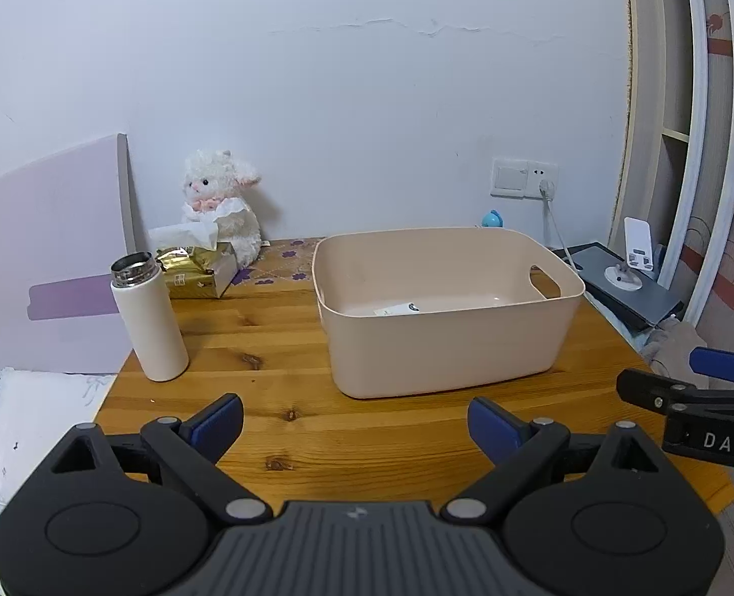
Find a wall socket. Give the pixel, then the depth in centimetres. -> (524,177), 78.2 cm
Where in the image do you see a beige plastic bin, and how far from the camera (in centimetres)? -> (449,333), 34.6 cm
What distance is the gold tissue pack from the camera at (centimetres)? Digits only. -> 56.8
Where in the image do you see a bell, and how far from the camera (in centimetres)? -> bell not found
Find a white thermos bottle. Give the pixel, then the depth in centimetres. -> (149,323), 37.3 cm
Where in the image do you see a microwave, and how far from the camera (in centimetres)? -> not in frame
